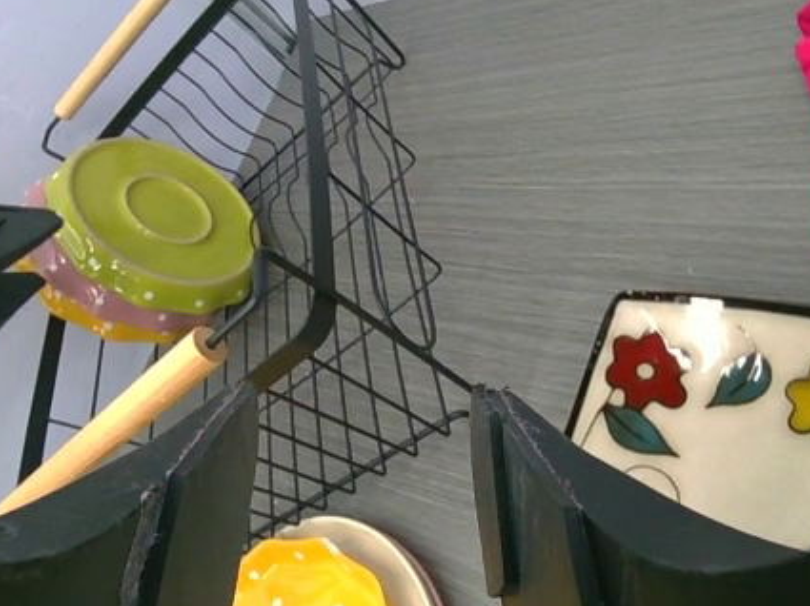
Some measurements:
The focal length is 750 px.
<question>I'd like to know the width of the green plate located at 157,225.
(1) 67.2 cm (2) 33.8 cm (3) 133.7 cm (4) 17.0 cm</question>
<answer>(4) 17.0 cm</answer>
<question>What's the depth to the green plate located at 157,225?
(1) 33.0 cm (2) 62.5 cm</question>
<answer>(2) 62.5 cm</answer>
